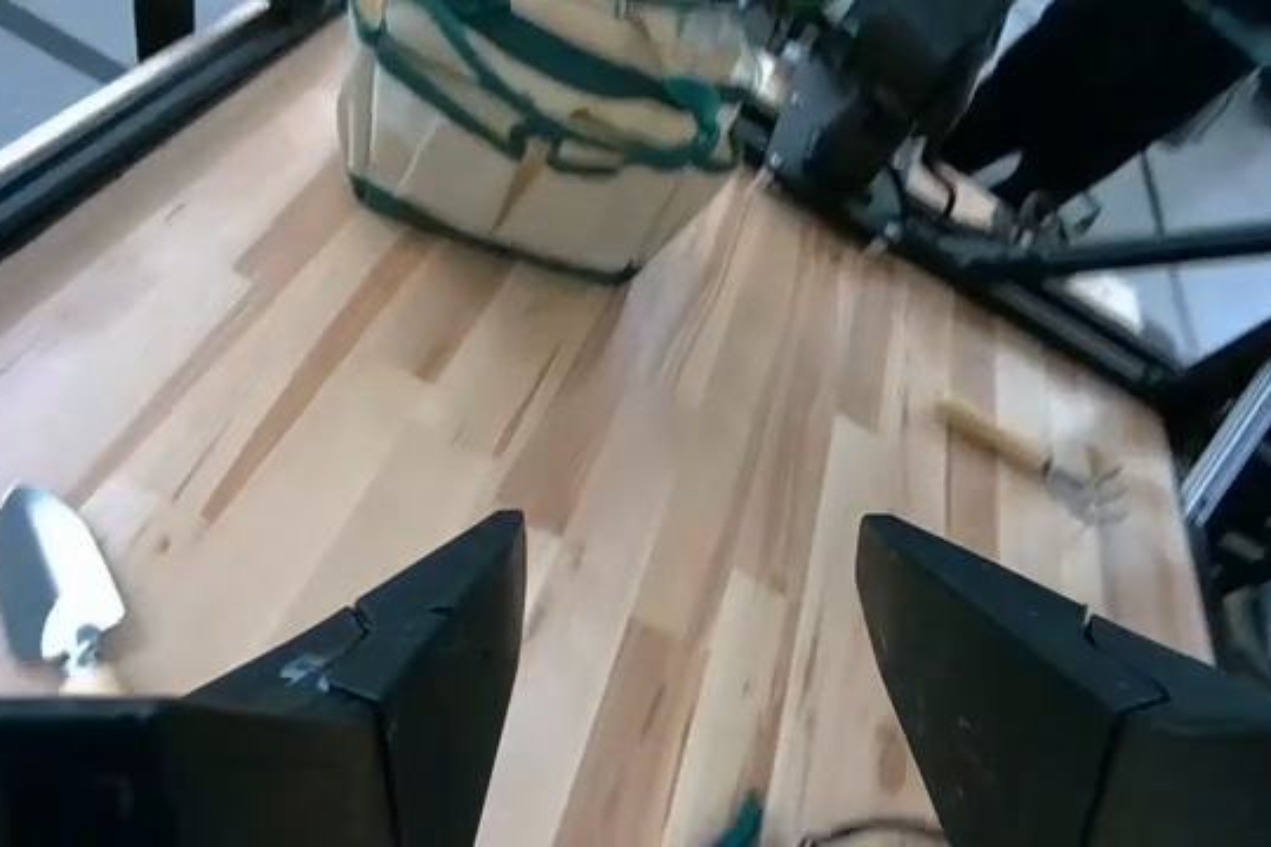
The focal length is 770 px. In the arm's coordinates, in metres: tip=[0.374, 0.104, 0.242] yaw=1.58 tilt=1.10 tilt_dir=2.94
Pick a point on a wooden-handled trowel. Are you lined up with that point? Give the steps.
Wooden-handled trowel: pixel (52, 584)
Spot straight below the gripper: below the image
Gap right in the image ≈ -0.146 m
Gap up in the image ≈ 0.076 m
Image right, in the arm's axes = (cos(yaw), sin(yaw)) = (cos(1.58), sin(1.58)) = (-0.009, 1.000)
Image up, in the arm's axes = (-sin(yaw), cos(yaw)) = (-1.000, -0.009)
Move = gap right × image right + gap up × image up = -0.146 × (-0.009, 1.000) + 0.076 × (-1.000, -0.009) = (-0.075, -0.147) m
New position = tip + move = (0.374, 0.104) + (-0.075, -0.147) = (0.299, -0.043) m
Distance to move = √((-0.075)² + (-0.147)²) = 0.165 m
Lined up (within 0.02 m)? 0.165 ≥ 0.02, so no
